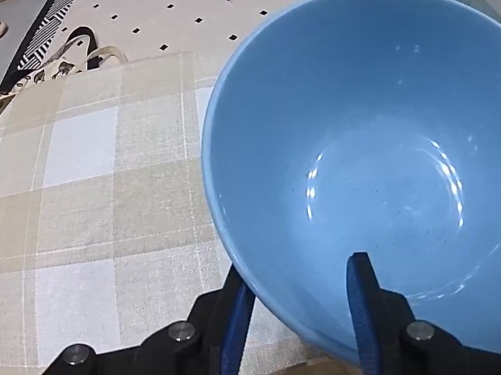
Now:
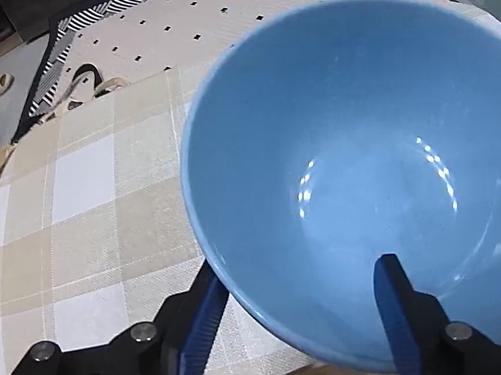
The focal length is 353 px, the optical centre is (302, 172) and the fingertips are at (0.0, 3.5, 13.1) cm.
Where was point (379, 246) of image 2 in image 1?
[369, 245]
